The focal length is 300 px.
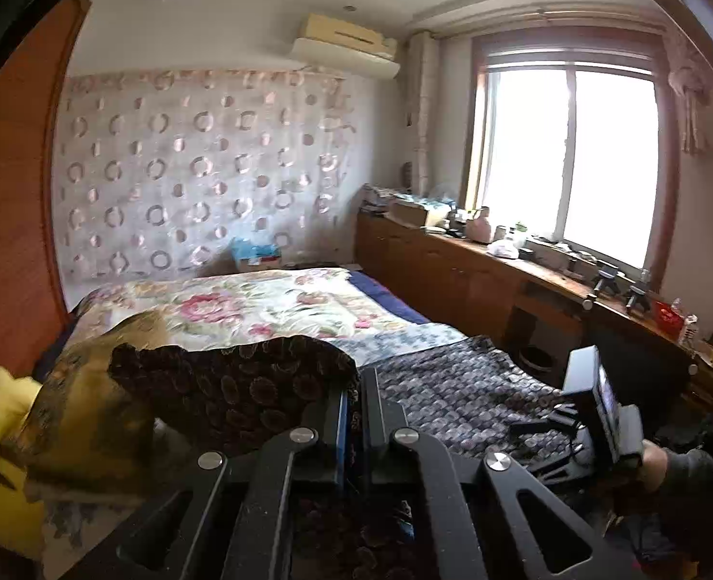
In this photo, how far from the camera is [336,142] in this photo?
2.013m

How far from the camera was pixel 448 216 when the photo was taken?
1.900m

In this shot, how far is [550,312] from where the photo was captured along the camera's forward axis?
3.783 feet

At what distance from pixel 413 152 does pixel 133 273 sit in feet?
7.176

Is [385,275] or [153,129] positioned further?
[385,275]

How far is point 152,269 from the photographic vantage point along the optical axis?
1636mm

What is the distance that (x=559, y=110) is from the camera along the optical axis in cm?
121.9

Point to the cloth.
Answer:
[238,391]

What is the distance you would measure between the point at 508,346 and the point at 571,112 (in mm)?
1425

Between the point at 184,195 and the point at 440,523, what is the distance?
203.4cm

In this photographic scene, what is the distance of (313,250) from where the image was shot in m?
2.226

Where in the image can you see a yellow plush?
(2, 439)

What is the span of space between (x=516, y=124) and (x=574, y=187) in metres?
0.569

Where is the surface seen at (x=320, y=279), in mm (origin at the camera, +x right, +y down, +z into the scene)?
(-179, -51, 1466)

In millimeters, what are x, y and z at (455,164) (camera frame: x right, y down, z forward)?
(702, -900, 1916)

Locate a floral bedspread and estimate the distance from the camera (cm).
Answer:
(247, 309), 108.9 cm

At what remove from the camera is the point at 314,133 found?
6.258 feet

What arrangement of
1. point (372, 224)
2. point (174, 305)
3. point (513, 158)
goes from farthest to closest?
1. point (372, 224)
2. point (513, 158)
3. point (174, 305)

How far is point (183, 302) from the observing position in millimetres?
1080

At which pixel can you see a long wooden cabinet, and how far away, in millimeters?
(483, 281), 1462 millimeters

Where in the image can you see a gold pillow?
(74, 415)

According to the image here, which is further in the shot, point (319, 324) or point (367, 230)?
point (367, 230)
